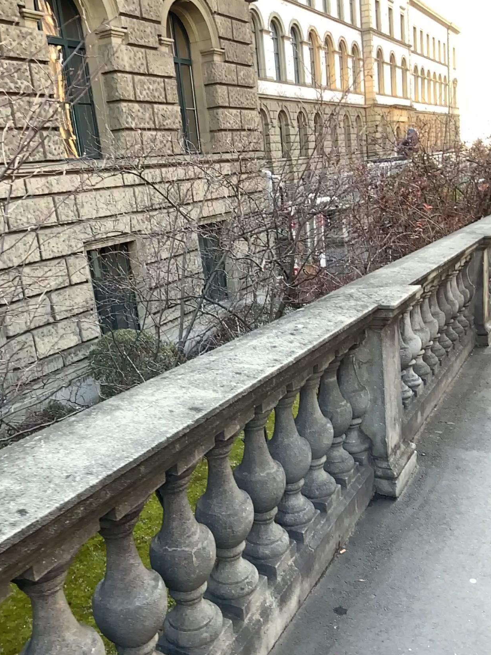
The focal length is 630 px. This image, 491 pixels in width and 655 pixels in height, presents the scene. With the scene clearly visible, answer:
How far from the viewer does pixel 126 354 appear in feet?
9.14

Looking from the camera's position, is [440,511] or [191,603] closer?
[191,603]

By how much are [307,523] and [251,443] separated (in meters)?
0.58

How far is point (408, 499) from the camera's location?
319 cm

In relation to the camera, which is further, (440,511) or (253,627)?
(440,511)

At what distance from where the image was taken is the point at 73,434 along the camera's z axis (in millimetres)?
1495

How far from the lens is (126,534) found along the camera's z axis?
1.63m

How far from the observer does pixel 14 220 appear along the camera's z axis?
6.45 ft

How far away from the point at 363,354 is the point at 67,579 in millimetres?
1773

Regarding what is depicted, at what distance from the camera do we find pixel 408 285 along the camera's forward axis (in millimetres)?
3380

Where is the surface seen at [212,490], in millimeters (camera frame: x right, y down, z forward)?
(-107, 534, 2047)

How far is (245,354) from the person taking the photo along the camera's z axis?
2.15 metres

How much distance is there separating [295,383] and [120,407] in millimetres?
971

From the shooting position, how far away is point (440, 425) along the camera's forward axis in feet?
13.5

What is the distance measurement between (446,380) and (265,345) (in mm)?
3048

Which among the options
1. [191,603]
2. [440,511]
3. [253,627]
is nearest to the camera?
[191,603]

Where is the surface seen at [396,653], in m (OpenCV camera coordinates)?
(0.52, 1.13, 2.15)

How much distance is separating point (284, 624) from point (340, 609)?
0.24m

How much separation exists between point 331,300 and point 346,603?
52.1 inches

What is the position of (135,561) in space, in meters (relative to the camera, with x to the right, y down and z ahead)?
(-0.30, 0.63, 1.68)

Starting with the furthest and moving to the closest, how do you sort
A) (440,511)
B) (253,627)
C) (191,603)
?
(440,511) → (253,627) → (191,603)

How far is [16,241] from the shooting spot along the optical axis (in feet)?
6.60
